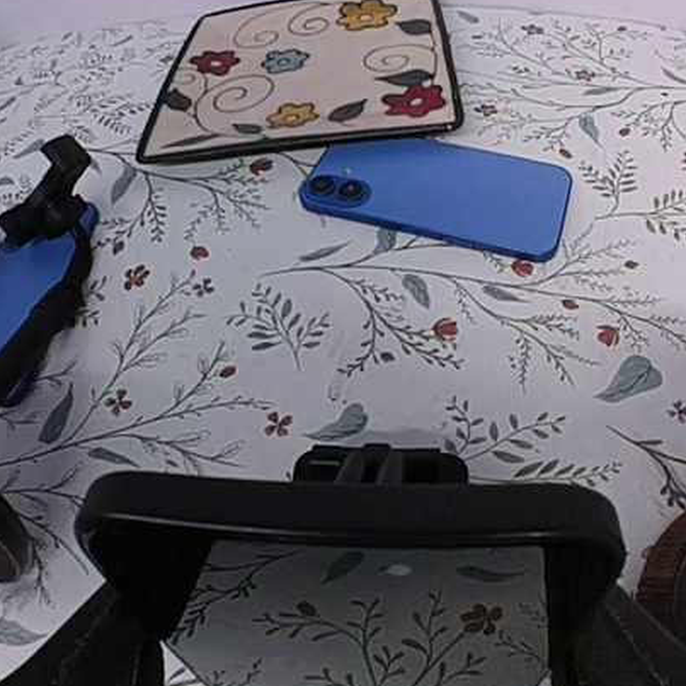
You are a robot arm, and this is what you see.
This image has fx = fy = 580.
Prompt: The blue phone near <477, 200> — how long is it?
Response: About 14.4 centimeters

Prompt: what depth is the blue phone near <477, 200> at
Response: About 30.5 centimeters

